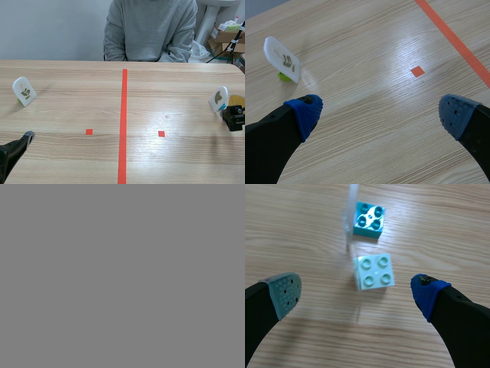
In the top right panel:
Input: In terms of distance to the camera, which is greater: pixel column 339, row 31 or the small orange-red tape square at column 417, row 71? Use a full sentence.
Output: Of the two, pixel column 339, row 31 and the small orange-red tape square at column 417, row 71, the farther is pixel column 339, row 31.
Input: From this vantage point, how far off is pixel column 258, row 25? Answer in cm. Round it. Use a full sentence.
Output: Pixel column 258, row 25 lies at roughly 45 centimetres from the camera.
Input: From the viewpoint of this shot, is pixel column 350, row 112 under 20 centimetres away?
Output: No
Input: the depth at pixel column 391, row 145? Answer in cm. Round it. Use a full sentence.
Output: The estimated depth of pixel column 391, row 145 from the camera is 26 centimetres.
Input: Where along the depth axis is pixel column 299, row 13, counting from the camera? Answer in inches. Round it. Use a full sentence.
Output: The distance from the camera to pixel column 299, row 13 is 17 inches.
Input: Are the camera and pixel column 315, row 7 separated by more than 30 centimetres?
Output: Yes
